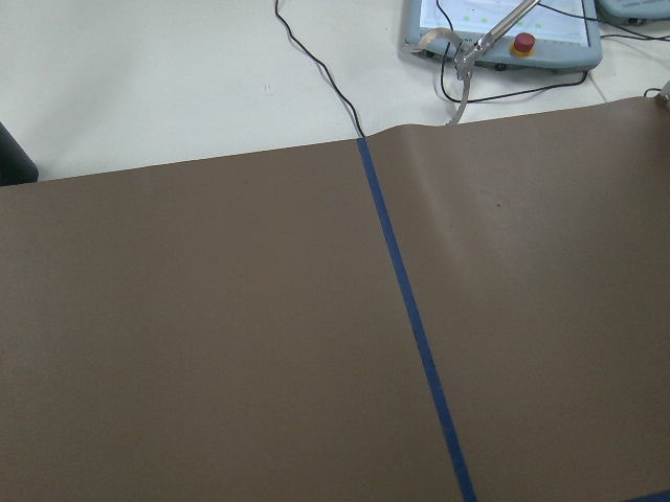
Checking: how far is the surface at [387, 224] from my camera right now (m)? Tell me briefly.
Roughly 0.478 meters.
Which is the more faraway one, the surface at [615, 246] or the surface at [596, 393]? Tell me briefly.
Farther: the surface at [615, 246]
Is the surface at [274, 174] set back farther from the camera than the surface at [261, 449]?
yes
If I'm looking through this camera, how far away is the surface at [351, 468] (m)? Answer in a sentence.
Its depth is about 0.372 meters.
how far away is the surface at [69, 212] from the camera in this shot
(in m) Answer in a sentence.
It's 0.490 meters away.
